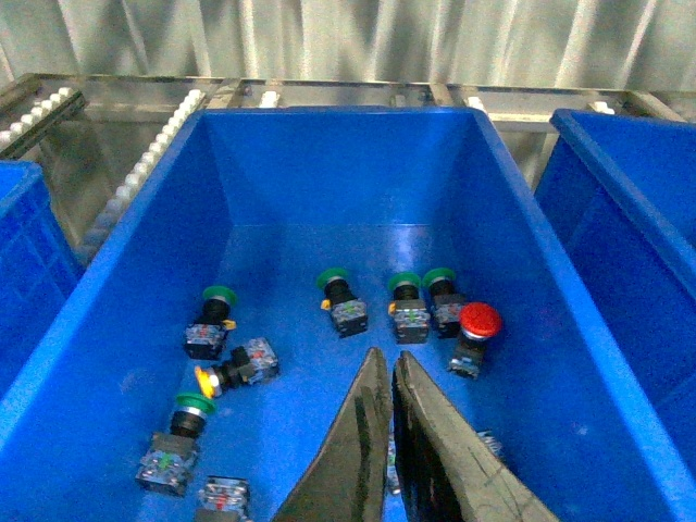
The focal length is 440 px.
So how far away from us is the yellow button at pixel <202, 382> in this picture?
(A) 192 centimeters (B) 88 centimeters (C) 41 centimeters (D) 19 centimeters
(C)
How far left or right should I steer the arm to line up with the yellow button at pixel <202, 382>?
(A) 14 centimeters to the left (B) 14 centimeters to the right
(A)
